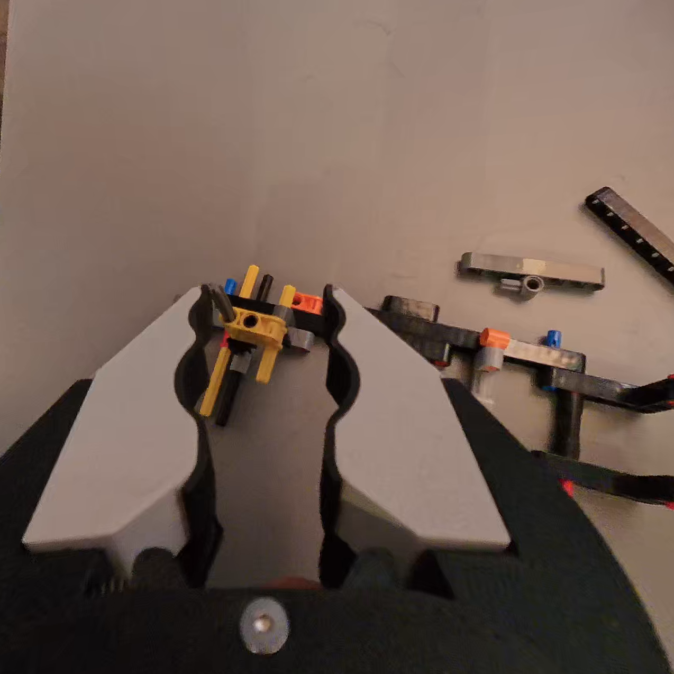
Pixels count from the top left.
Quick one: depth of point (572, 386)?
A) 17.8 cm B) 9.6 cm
A
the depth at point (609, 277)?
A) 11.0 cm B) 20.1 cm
B
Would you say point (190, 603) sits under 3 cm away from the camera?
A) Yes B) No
B
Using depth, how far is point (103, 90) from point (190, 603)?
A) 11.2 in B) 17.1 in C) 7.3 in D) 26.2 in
A
